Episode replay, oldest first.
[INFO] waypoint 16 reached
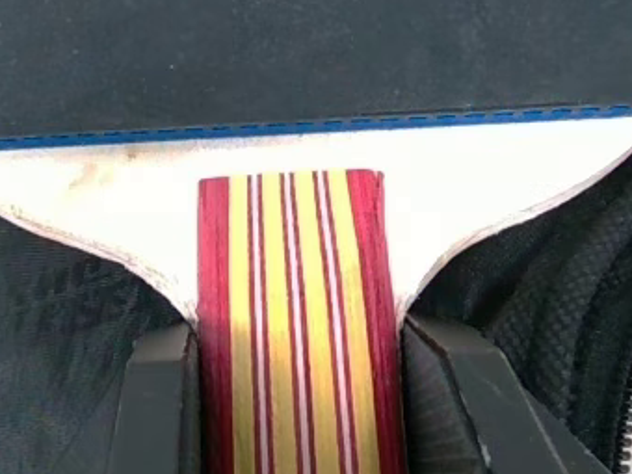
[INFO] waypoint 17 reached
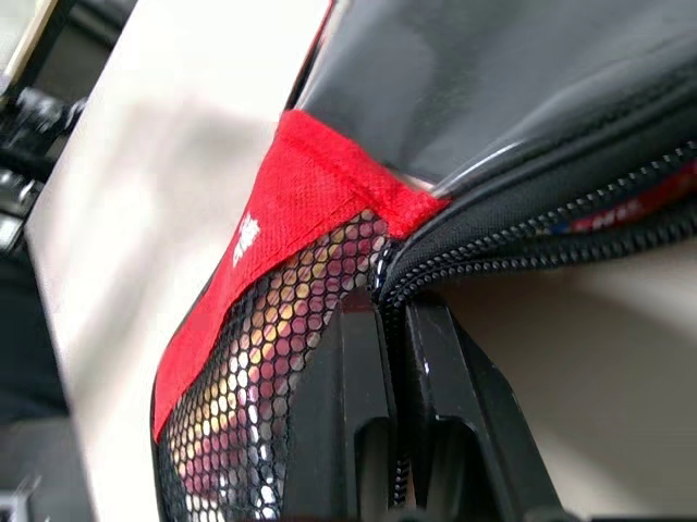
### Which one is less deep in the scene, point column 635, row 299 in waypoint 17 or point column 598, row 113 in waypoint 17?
point column 598, row 113 in waypoint 17

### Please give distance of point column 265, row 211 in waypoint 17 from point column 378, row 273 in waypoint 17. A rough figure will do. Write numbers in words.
forty-two millimetres

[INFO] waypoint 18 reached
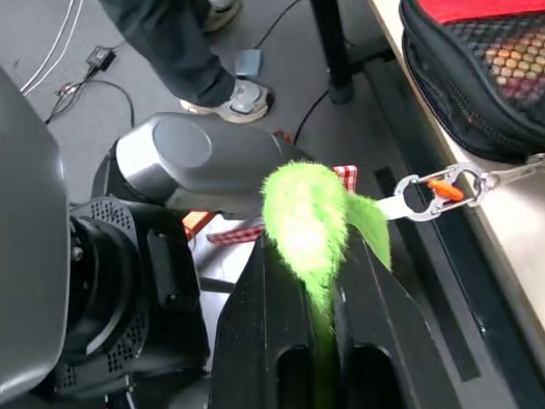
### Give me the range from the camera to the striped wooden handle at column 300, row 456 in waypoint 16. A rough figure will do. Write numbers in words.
eighty millimetres

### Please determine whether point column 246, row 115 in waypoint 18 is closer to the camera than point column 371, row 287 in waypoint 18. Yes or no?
no

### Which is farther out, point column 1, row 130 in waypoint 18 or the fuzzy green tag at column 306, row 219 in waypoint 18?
point column 1, row 130 in waypoint 18

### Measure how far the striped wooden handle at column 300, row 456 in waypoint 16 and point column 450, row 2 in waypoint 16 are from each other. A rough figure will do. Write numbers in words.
seventy-two millimetres

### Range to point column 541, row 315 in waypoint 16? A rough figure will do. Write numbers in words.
one hundred eight millimetres

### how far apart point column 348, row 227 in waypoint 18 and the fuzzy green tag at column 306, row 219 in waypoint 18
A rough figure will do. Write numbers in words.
eleven millimetres

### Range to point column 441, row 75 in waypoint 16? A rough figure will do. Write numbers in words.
one hundred eleven millimetres

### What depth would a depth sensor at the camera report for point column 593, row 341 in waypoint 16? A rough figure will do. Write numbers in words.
one hundred twelve millimetres

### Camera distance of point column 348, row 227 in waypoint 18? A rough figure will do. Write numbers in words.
eighty-one millimetres

